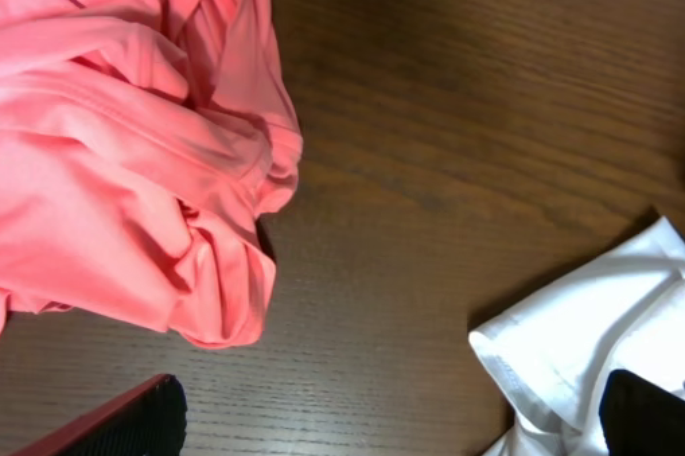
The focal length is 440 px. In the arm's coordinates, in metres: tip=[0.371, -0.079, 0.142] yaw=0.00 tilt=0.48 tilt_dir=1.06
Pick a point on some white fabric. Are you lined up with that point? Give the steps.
White fabric: pixel (630, 314)
Spot straight below the gripper: (314, 289)
Gap right in the image ~ 0.196 m
Gap up in the image ~ -0.019 m
Image right, in the arm's axes = (cos(yaw), sin(yaw)) = (cos(0.00), sin(0.00)) = (1.000, 0.000)
Image up, in the arm's axes = (-sin(yaw), cos(yaw)) = (0.000, 1.000)
Move = gap right * image right + gap up * image up = 0.196 * (1.000, 0.000) + (-0.019) * (0.000, 1.000) = (0.196, -0.019) m
Target = tip + move = (0.371, -0.079) + (0.196, -0.019) = (0.567, -0.098) m
Length of the move = sqrt(0.196**2 + (-0.019)**2) = 0.197 m
Lined up (within 0.02 m)? 0.197 >= 0.02, so no
